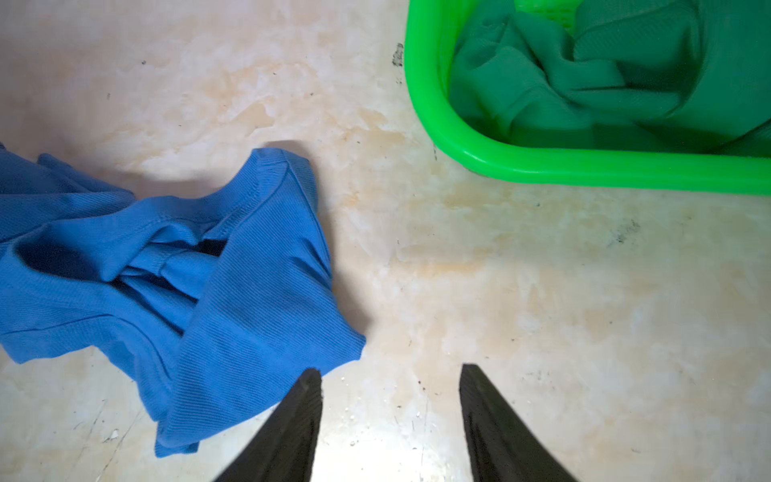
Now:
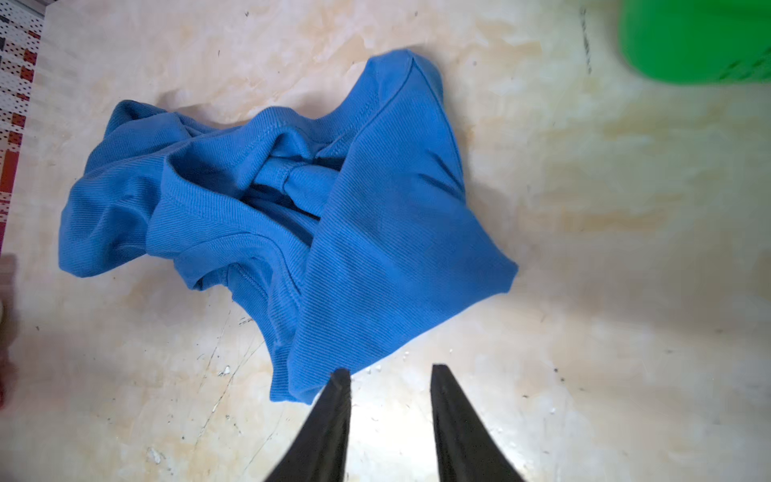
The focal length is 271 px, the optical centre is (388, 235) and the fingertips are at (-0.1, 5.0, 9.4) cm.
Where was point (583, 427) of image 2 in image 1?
[438, 422]
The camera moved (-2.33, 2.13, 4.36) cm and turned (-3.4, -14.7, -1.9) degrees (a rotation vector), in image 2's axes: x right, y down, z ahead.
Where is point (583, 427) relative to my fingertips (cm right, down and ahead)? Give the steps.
Match in image 1: (438, 422)
Lens distortion: small
With the camera's turn undone = (438, 422) rotated by (3.4, 14.7, 1.9) degrees = (505, 416)
Disparity in x = 505 - 583 = -78 px
Pixels from centre = 505 - 388 = 117 px
Depth = (focal length * move right - pixels from centre * move ahead) / disparity = (271 * (-2.33) - 117 * 4.36) / (-78) = (-631.43 - 510.12) / (-78) = -1141.55 / (-78) = 14.6 cm
Right of the camera ~ 10.5 cm
Down from the camera ~ 9.7 cm
From the fingertips = (right, down, depth) - fingertips = (10.5, 9.7, 14.6) - (-0.1, 5.0, 9.4) = (10.6, 4.7, 5.2) cm
Between the fingers? no
